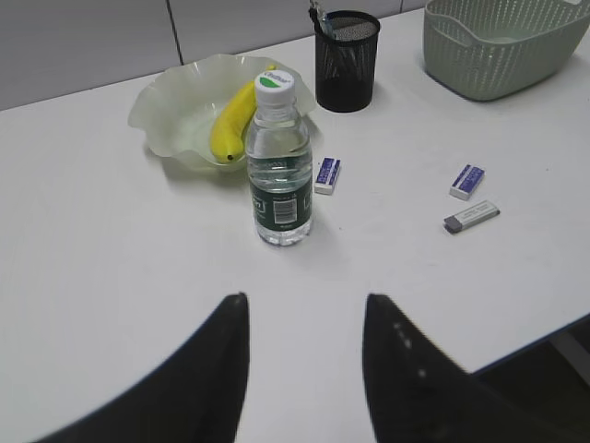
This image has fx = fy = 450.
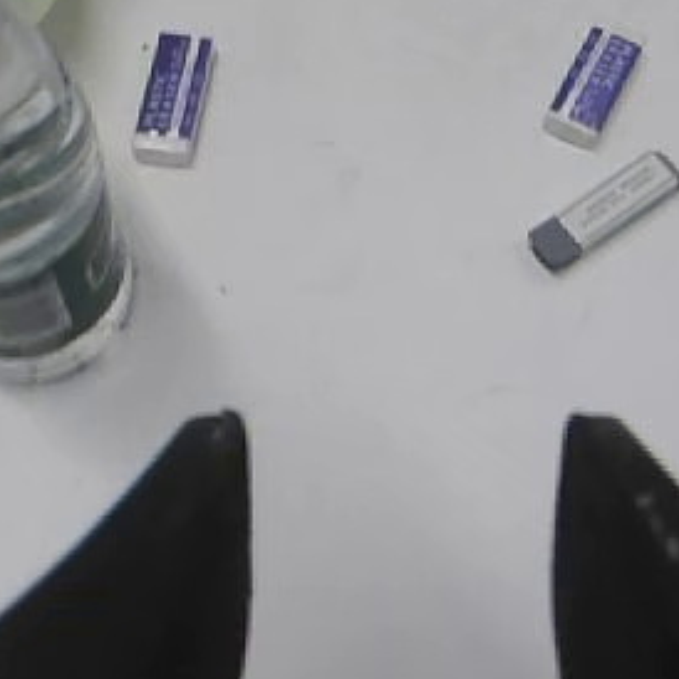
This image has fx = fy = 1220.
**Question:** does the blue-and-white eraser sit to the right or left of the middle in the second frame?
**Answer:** Left

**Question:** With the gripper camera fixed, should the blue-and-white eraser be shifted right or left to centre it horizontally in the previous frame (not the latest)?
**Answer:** Left

